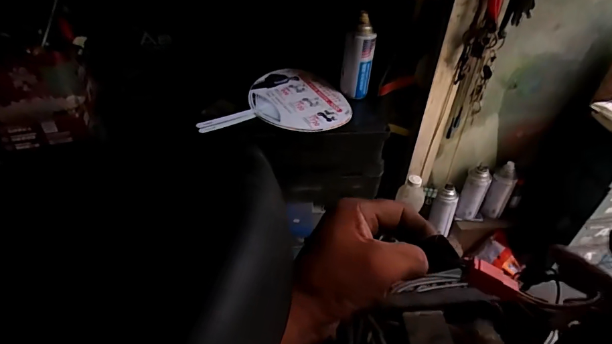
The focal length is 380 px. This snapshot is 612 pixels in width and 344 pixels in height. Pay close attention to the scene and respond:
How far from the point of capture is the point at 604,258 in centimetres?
104.2

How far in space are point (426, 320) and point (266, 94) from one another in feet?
2.021

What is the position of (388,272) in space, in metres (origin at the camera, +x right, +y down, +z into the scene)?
(0.056, 0.068, 0.257)

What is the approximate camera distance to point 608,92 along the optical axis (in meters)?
0.852

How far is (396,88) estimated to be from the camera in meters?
0.864

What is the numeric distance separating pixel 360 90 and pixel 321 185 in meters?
0.232

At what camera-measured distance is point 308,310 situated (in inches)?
10.55

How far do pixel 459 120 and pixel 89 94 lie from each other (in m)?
0.999

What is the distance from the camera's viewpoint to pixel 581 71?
906 millimetres

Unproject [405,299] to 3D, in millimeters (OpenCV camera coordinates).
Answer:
(92, 118, 351)

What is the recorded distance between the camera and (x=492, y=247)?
106.7cm

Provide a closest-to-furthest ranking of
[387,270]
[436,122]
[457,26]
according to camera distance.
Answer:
[387,270]
[457,26]
[436,122]

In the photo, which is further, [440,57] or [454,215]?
[454,215]

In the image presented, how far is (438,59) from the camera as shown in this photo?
30.30 inches

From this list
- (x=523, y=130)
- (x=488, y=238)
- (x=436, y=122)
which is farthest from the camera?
(x=488, y=238)

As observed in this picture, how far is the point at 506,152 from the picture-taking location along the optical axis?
0.990 meters

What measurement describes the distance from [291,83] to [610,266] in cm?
99.0

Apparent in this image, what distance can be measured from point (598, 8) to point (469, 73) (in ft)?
1.012

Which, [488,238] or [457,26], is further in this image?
[488,238]

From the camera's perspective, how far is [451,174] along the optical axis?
1.034 m

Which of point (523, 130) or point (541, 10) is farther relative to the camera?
point (523, 130)

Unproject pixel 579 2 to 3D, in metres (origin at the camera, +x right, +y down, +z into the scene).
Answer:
(0.564, -0.350, 0.785)

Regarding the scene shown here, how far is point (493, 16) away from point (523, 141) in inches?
16.72
